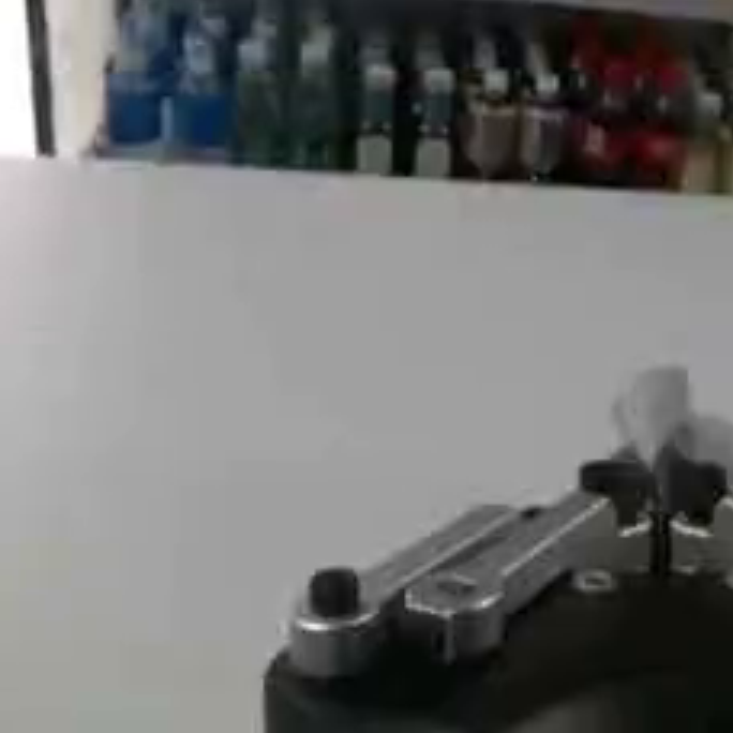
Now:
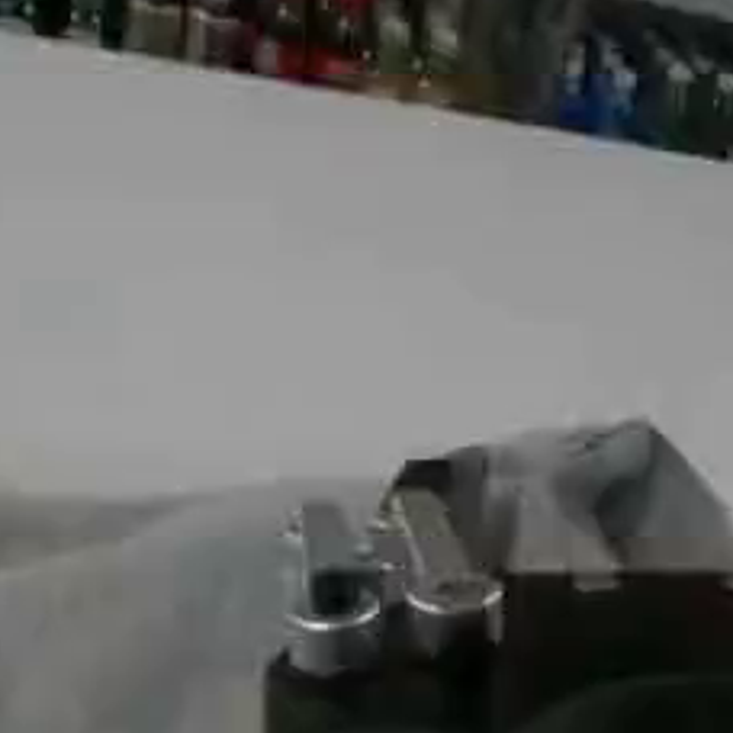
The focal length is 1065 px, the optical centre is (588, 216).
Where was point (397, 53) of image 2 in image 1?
[710, 123]
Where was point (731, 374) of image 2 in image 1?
out of view
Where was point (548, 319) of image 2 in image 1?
out of view
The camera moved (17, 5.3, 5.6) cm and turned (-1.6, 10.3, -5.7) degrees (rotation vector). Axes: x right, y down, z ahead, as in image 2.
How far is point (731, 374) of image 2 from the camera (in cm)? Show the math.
Match in image 1: out of view, so can't triangulate
Estimated depth: about 47.2 cm
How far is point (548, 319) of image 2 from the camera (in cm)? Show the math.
Match in image 1: out of view, so can't triangulate
Estimated depth: about 46.3 cm
